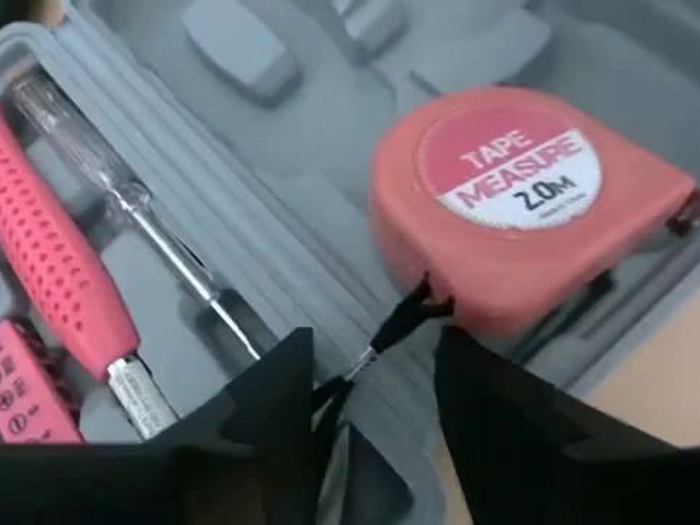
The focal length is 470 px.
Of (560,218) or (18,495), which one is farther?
(560,218)

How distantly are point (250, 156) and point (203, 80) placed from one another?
3.6cm

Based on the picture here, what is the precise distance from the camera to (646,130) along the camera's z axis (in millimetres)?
140

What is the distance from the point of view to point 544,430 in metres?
0.062

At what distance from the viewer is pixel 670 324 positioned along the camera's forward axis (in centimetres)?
13.0

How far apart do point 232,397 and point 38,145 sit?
0.125 metres

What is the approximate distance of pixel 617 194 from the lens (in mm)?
101

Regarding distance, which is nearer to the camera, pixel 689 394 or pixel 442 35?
pixel 689 394

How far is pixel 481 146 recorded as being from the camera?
0.351ft

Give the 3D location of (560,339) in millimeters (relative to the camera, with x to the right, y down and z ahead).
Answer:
(49, 18, 113)

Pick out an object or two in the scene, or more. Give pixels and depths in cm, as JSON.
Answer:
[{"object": "tool case", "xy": [298, 174], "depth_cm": 14.7}]

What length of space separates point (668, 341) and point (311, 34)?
0.144 metres

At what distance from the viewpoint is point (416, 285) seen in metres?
0.107

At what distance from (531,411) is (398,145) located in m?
0.065

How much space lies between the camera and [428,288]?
103 mm

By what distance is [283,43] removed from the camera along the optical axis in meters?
0.161

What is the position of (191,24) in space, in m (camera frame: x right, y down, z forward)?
(-0.056, -0.085, 0.164)

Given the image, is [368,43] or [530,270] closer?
[530,270]
